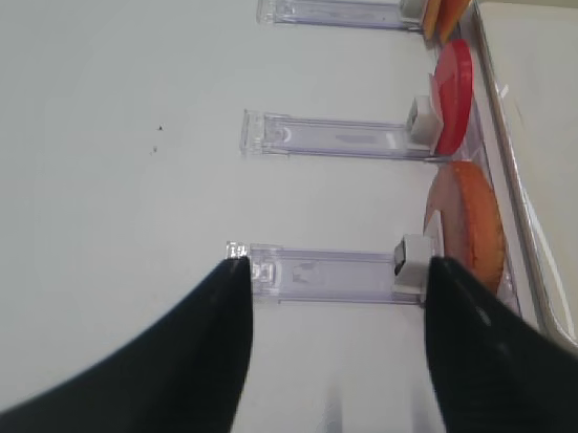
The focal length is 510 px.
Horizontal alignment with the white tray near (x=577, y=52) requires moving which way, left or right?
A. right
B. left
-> A.
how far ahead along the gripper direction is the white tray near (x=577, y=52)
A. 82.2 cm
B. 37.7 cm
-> B.
